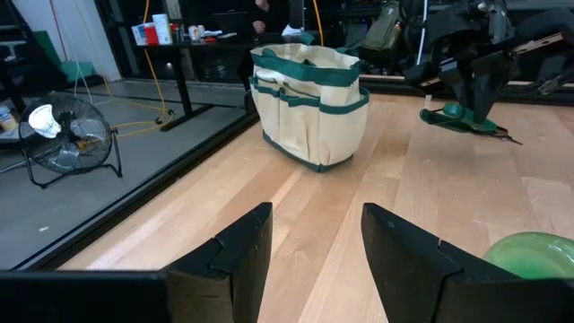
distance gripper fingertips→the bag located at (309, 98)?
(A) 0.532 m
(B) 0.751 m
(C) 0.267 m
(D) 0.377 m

(C)

